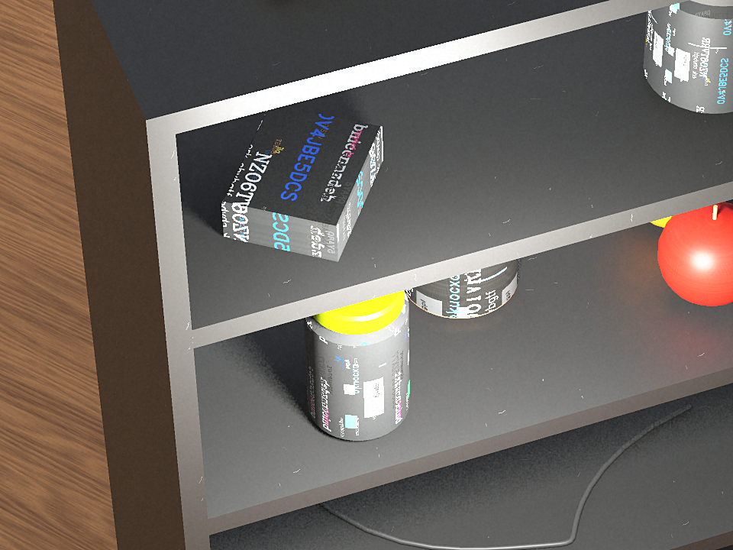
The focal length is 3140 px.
Which is the more distant of pixel (44, 60) and pixel (463, 442)?
pixel (44, 60)
distance the box located at (302, 182) and the jar located at (359, 367)
Measure in metres.
0.13 m
Find the distance between the jar located at (359, 367) and the camera. Measure in metres.
1.81 m
How far is the box located at (302, 182) from me, looking through this camera, in metres?
1.74 m
Estimate depth: pixel (143, 360). Measure in metres.
1.80 m
Need depth of pixel (553, 461) from the camera. Measure in metres.
2.06 m
Between pixel (482, 176) and pixel (143, 360), what's the distance, in metres?
0.22 m
